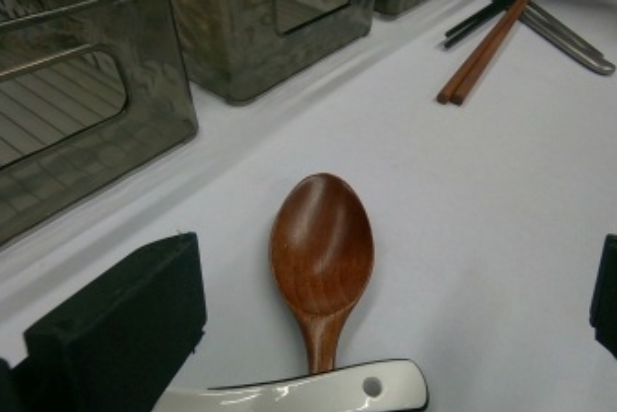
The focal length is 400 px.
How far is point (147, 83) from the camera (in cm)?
17.6
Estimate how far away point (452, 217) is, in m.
0.198
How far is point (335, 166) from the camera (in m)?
0.213
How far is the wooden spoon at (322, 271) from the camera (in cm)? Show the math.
True span ≈ 4.0 cm
Opposite edges: (280, 288), (373, 253)
Apparent span = sqrt((373 - 280)^2 + (288 - 253)^2) = 99 px
Distance = focal length * true span / apparent span = 400 * 4.0 / 99 = 16.2 cm
